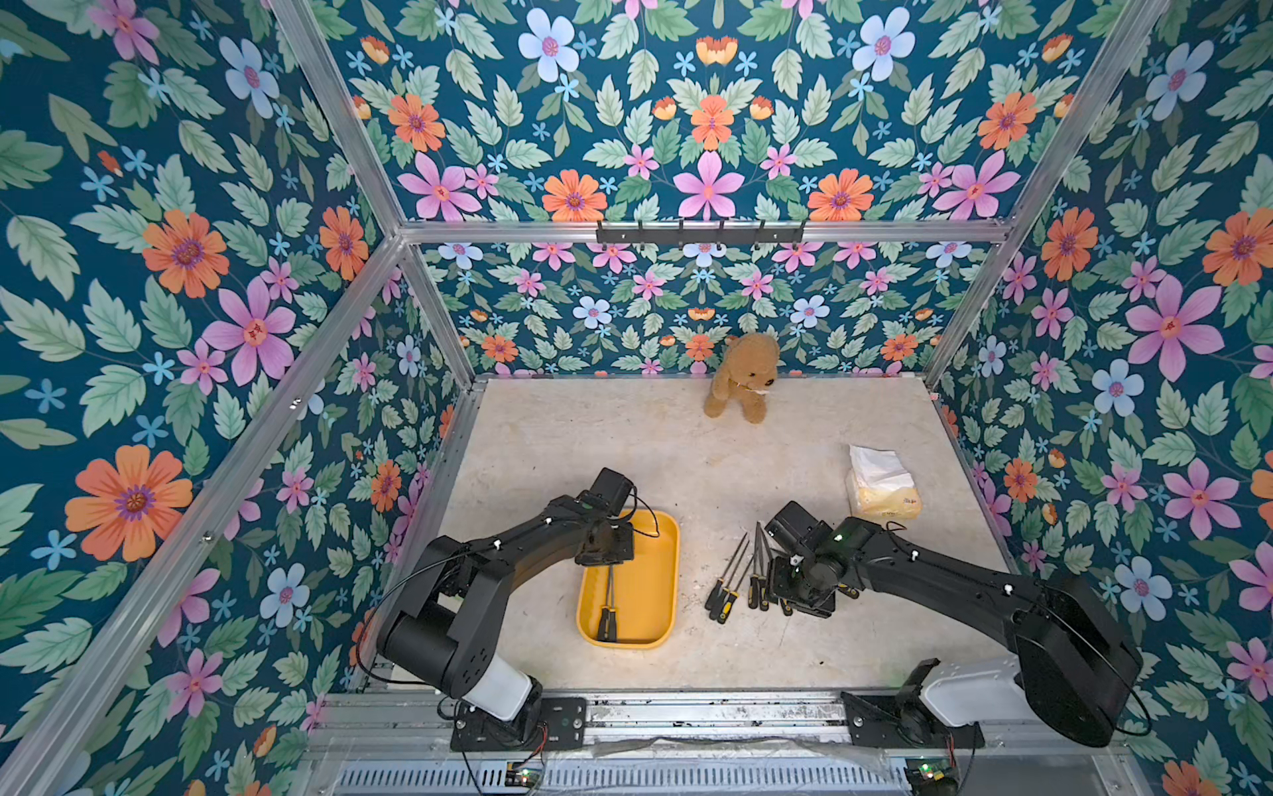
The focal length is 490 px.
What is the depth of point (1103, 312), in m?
0.777
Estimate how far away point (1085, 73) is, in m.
0.766
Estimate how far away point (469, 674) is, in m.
0.462
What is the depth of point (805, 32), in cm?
71.6
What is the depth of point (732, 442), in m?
1.100
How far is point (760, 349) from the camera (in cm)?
99.8
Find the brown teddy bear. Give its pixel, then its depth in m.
(746, 373), 1.018 m
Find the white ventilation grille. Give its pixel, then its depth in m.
(353, 778), 0.714 m
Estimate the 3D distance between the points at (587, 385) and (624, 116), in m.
0.603
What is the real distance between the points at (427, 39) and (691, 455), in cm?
84.5
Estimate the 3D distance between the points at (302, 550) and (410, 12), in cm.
80.9
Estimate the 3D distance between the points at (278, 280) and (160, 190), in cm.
16.6
